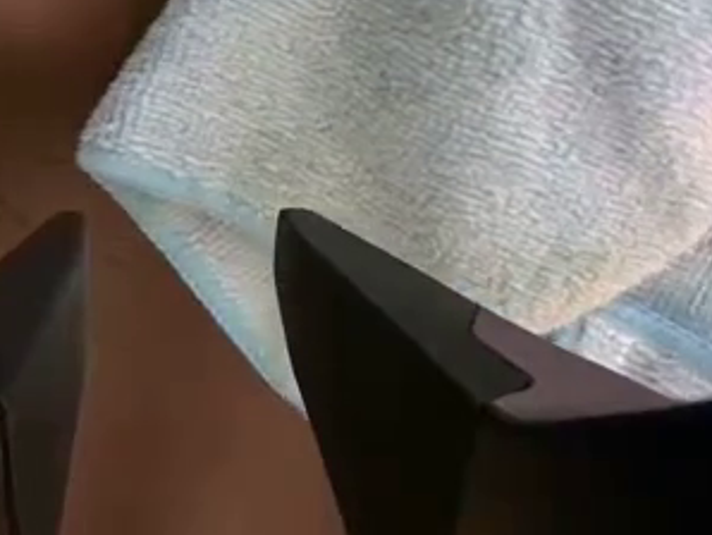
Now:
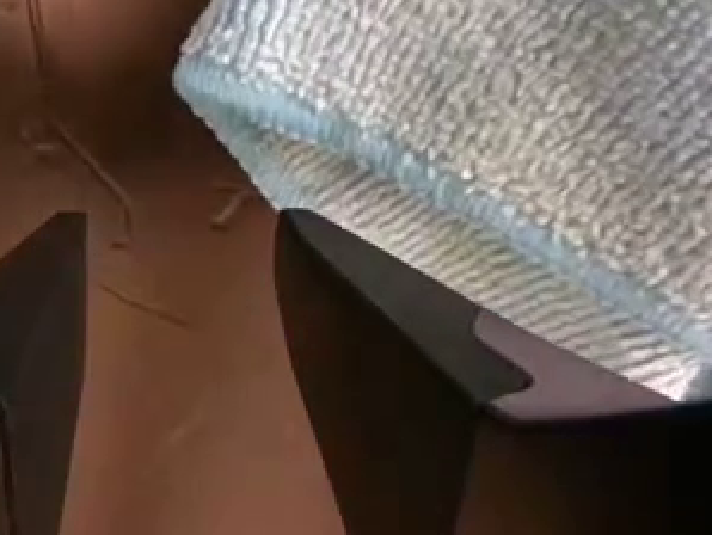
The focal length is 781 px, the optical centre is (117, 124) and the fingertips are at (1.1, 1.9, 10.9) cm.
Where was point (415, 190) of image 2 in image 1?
[250, 231]
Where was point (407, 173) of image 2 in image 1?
[243, 219]
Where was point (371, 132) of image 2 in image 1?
[216, 191]
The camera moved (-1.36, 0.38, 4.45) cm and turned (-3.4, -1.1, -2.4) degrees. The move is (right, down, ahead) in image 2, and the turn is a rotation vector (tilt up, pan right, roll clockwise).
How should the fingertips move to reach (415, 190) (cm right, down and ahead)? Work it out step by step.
Match in image 1: (250, 231)
Lens distortion: small
Corrected for the turn = (250, 231) rotated by (3.4, 1.1, 2.4) degrees = (261, 190)
Shift in x = 261 - 415 = -154 px
Pixels from centre = 261 - 117 = 144 px
Depth = (focal length × move right - pixels from centre × move ahead) / shift = (781 × (-1.36) - 144 × 4.45) / (-154) = (-1062.16 - 640.8) / (-154) = -1702.96 / (-154) = 11.1 cm
Right of the camera = (x - centre x) × depth / focal length = (415 - 117) × 11.1 / 781 = 4.2 cm
Down from the camera = (y - centre y) × depth / focal length = (190 - 124) × 11.1 / 781 = 0.9 cm
From the fingertips = (right, down, depth) - fingertips = (4.2, 0.9, 11.1) - (1.1, 1.9, 10.9) = (3.1, -1.0, 0.2) cm
Is that point where the fingertips would close? maybe
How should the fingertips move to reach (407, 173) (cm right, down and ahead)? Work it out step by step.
Match in image 1: (243, 219)
Lens distortion: small
Corrected for the turn = (243, 219) rotated by (3.4, 1.1, 2.4) degrees = (255, 178)
Shift in x = 255 - 407 = -152 px
Pixels from centre = 255 - 117 = 138 px
Depth = (focal length × move right - pixels from centre × move ahead) / shift = (781 × (-1.36) - 138 × 4.45) / (-152) = (-1062.16 - 614.1) / (-152) = -1676.26 / (-152) = 11.0 cm
Right of the camera = (x - centre x) × depth / focal length = (407 - 117) × 11.0 / 781 = 4.1 cm
Down from the camera = (y - centre y) × depth / focal length = (173 - 124) × 11.0 / 781 = 0.7 cm
From the fingertips = (right, down, depth) - fingertips = (4.1, 0.7, 11.0) - (1.1, 1.9, 10.9) = (3.0, -1.2, 0.1) cm
Is that point where the fingertips would close? maybe
